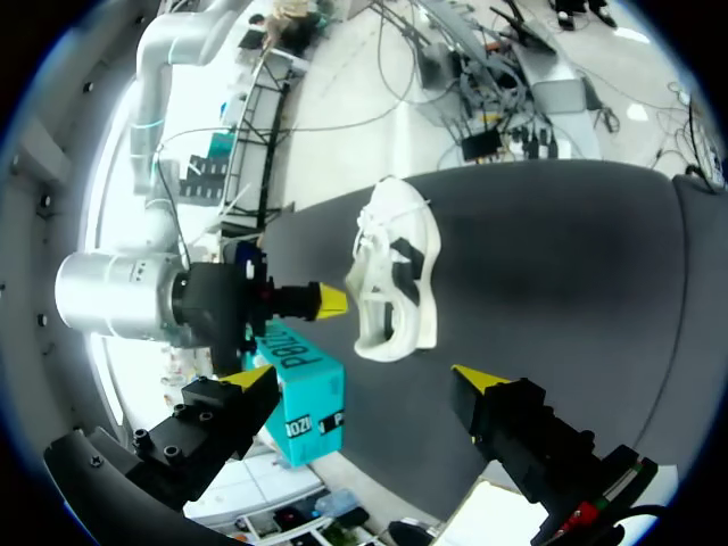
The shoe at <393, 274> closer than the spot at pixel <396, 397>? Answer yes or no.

Yes.

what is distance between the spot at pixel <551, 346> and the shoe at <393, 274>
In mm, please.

It comes to 236 millimetres.

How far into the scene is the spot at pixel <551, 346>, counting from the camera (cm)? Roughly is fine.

About 23 centimetres.

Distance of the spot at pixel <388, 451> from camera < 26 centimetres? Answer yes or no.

No.

